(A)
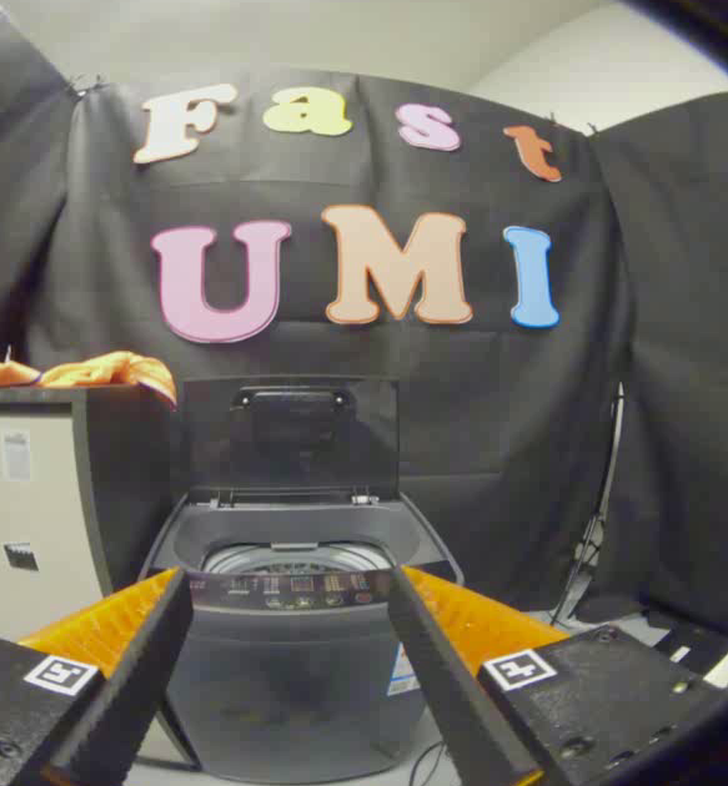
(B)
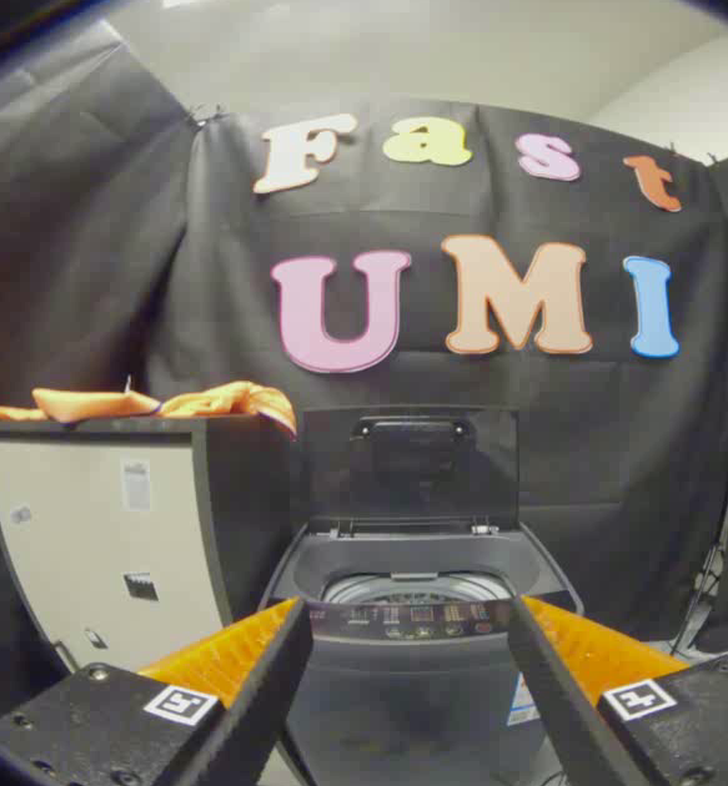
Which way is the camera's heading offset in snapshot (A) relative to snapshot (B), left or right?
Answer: right
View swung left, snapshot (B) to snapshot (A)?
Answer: no
